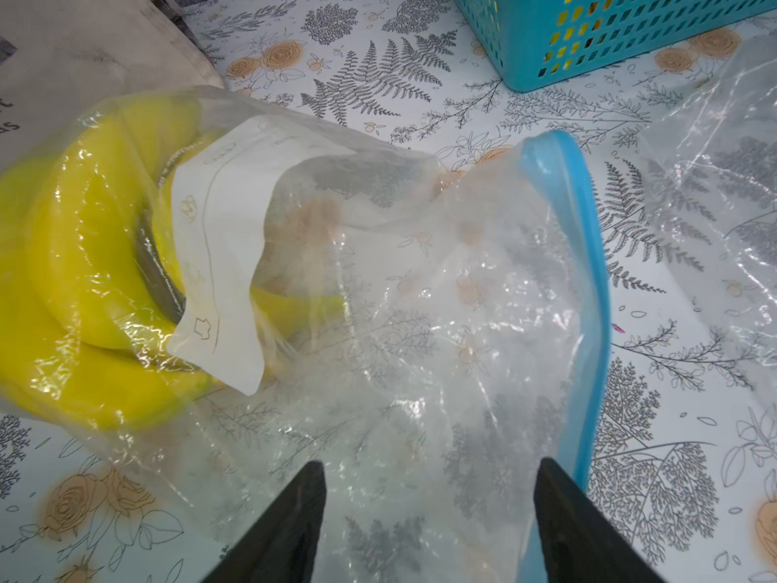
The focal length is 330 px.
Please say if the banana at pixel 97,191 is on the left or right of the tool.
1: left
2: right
1: left
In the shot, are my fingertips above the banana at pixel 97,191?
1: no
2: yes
1: no
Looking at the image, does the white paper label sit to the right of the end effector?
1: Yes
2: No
2: No
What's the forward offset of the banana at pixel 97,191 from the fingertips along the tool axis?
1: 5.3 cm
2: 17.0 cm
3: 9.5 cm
3: 9.5 cm
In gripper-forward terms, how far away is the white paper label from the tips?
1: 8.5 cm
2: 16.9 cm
1: 8.5 cm
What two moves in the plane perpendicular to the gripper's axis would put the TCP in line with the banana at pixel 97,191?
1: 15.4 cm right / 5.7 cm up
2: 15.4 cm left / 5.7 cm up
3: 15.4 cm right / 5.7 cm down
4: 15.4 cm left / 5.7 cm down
2: 15.4 cm left / 5.7 cm up
